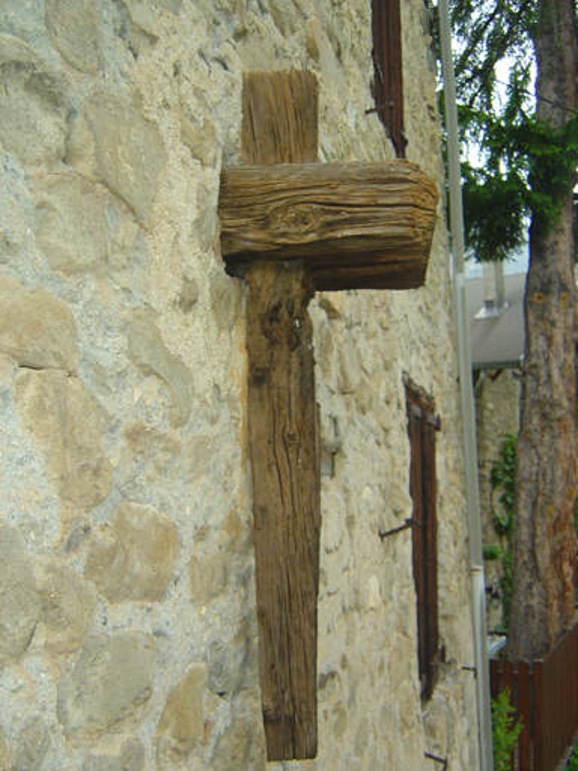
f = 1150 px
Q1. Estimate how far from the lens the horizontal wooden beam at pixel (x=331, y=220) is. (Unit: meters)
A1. 1.976 meters

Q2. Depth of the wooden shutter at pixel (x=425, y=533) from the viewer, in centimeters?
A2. 413.7 centimeters

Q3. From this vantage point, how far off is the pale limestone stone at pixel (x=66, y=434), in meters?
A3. 1.647 meters

